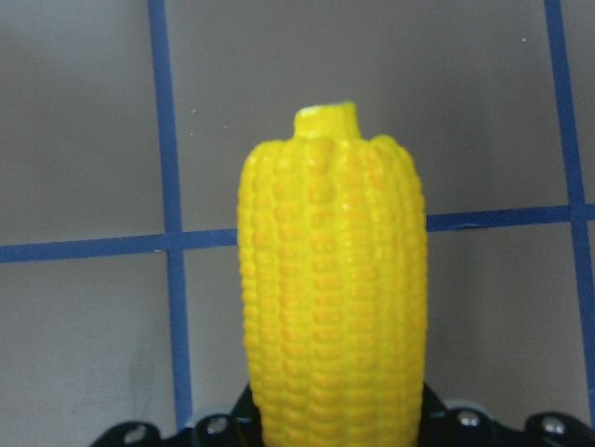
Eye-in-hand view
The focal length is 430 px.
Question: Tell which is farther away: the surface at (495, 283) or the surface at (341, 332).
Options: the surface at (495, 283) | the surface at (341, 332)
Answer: the surface at (495, 283)

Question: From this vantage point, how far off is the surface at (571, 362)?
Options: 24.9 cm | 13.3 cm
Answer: 24.9 cm

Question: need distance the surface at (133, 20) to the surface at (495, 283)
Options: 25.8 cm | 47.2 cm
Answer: 25.8 cm

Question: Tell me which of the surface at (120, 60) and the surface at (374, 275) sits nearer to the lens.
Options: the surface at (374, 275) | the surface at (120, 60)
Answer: the surface at (374, 275)

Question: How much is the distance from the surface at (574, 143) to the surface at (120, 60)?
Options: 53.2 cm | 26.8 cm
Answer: 26.8 cm

